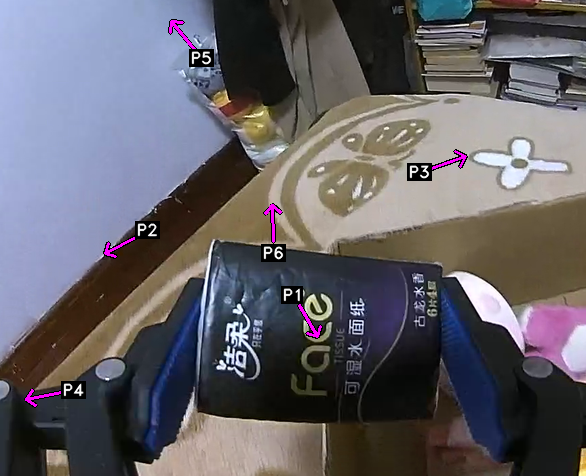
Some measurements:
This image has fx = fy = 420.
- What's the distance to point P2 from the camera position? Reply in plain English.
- 45.7 in from the camera.
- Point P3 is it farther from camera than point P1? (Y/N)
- Y
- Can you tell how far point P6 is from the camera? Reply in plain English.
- The depth is 19.4 in.
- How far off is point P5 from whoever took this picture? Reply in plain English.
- 42.4 in.
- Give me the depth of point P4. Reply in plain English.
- It's roughly 2.9 in from the lens.
